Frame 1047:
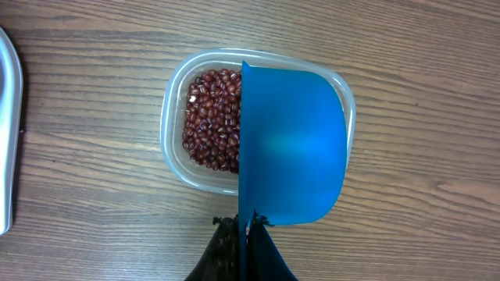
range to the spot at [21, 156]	10.0 in
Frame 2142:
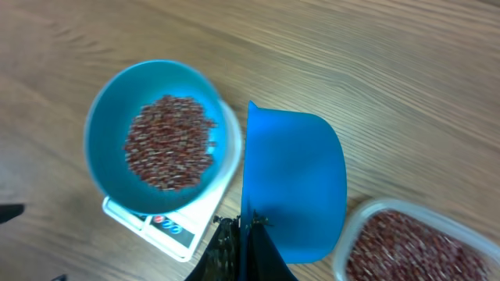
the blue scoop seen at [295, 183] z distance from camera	3.9 in
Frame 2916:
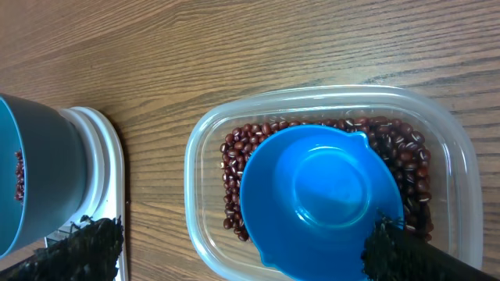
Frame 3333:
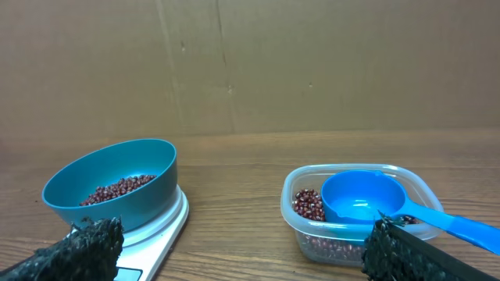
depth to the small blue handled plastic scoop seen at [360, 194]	12.6 in
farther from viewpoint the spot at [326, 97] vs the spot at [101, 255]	The spot at [326, 97]
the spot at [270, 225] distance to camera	13.8 in
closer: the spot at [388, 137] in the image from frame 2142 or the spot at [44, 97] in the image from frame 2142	The spot at [388, 137] in the image from frame 2142
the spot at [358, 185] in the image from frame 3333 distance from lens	12.5 in
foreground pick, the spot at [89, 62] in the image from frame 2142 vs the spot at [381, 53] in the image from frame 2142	The spot at [381, 53] in the image from frame 2142
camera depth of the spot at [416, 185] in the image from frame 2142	12.3 in
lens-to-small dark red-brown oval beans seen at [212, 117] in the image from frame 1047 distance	8.8 in
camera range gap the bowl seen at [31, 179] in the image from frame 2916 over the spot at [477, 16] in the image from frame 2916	1.9 in
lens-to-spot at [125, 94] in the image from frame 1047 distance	10.3 in
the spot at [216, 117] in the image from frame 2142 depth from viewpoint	12.6 in
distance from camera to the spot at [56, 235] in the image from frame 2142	15.5 in
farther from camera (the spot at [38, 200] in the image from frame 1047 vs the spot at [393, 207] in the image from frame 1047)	The spot at [393, 207] in the image from frame 1047
